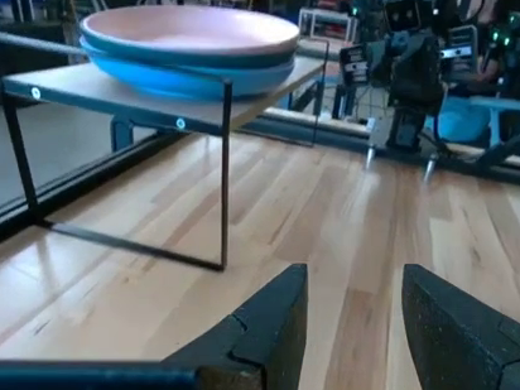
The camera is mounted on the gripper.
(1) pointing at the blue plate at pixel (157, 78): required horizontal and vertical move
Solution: Left: 14.1 centimetres / up: 4.4 centimetres.
